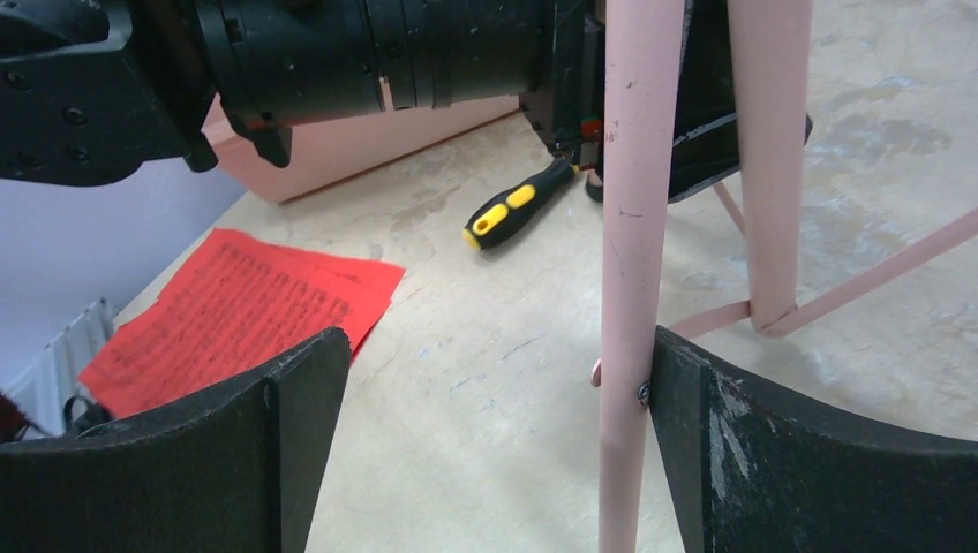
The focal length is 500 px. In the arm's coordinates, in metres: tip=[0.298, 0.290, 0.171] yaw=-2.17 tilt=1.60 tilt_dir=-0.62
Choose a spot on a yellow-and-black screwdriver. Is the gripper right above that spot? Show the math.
Yellow-and-black screwdriver: pixel (508, 212)
Where the gripper would land: (620, 491)
Gap right in the picture ≈ -0.043 m
Gap up in the picture ≈ 0.194 m
Picture right, in the arm's axes = (cos(yaw), sin(yaw)) = (cos(-2.17), sin(-2.17)) = (-0.564, -0.826)
Picture up, in the arm's axes = (-sin(yaw), cos(yaw)) = (0.826, -0.564)
Move = gap right * picture right + gap up * picture up = -0.043 * (-0.564, -0.826) + 0.194 * (0.826, -0.564) = (0.184, -0.074) m
Goal = tip + move = (0.298, 0.290) + (0.184, -0.074) = (0.482, 0.216) m
Length of the move = sqrt(0.184^2 + (-0.074)^2) = 0.198 m
Lined up (within 0.02 m)? 0.198 >= 0.02, so no
